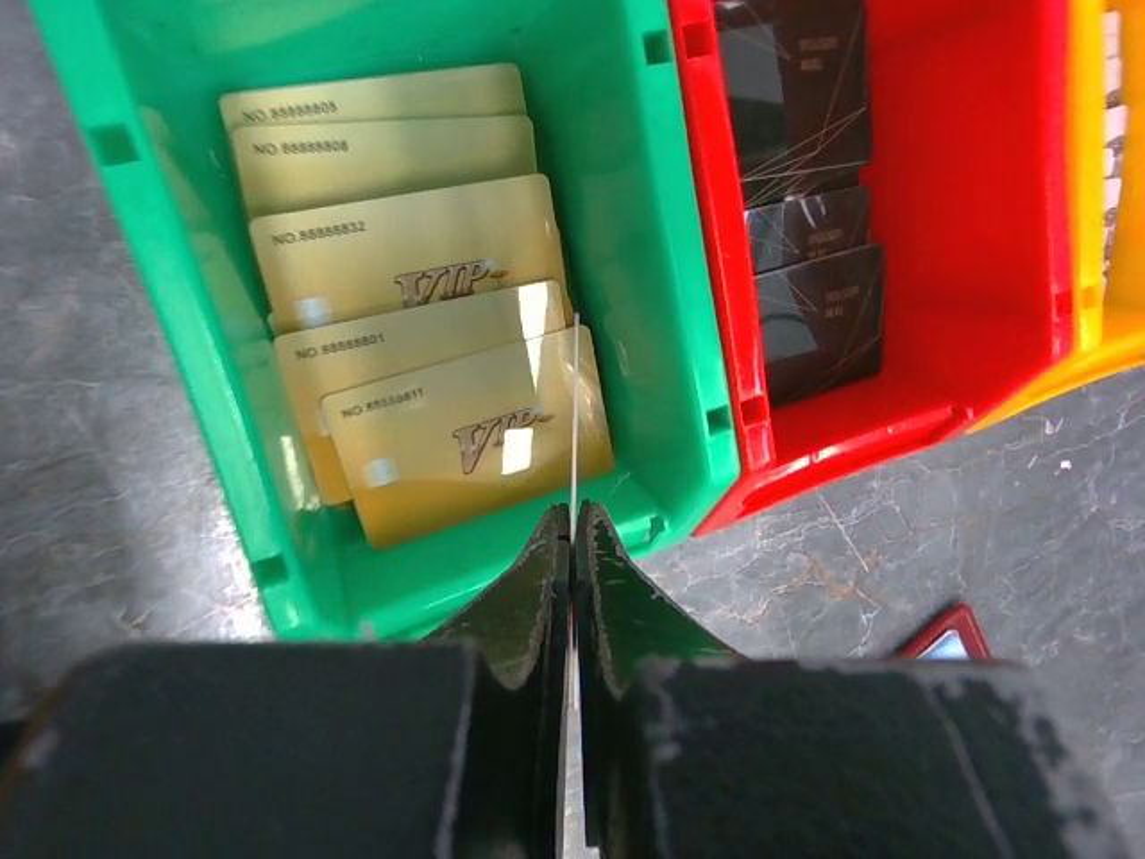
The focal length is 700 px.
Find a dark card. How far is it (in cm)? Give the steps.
Pixel: (820, 305)
Edge pixels: (818, 261), (833, 387)
Span in the image = √((833 − 818)² + (387 − 261)²) = 127 px
Real span ≈ 5.0 cm
Distance = focal length × real span / span in the image = 700 × 5.0 / 127 = 27.6 cm
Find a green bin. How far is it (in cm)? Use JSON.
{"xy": [145, 67], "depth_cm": 14.1}
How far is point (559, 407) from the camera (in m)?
0.229
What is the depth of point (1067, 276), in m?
0.209
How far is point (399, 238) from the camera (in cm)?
20.1
